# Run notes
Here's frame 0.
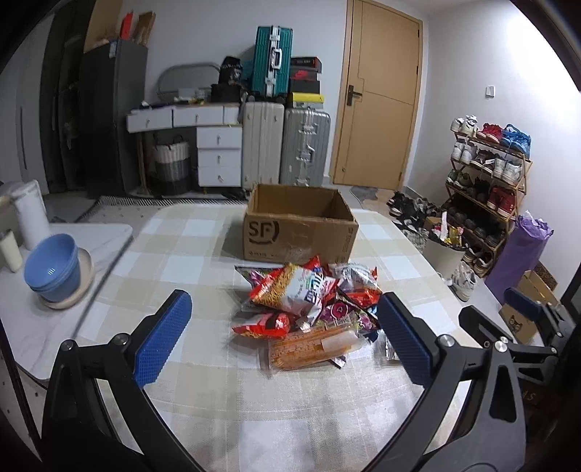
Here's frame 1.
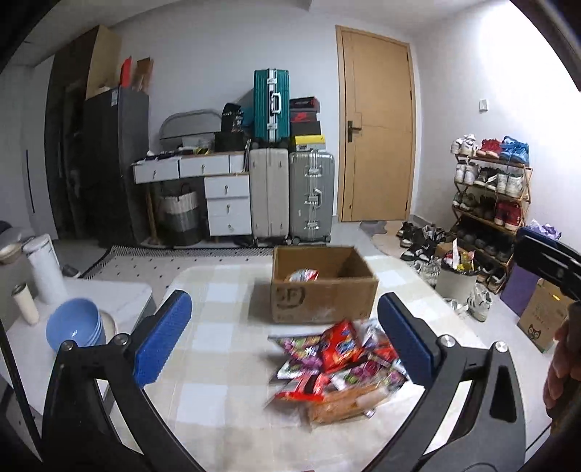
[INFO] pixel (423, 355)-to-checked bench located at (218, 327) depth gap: 0.40 m
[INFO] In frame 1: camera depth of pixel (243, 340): 0.43 m
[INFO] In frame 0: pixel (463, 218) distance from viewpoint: 1.65 m
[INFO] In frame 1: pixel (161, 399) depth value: 0.26 m
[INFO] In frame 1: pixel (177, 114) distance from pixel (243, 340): 2.52 m
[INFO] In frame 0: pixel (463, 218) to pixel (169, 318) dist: 2.36 m
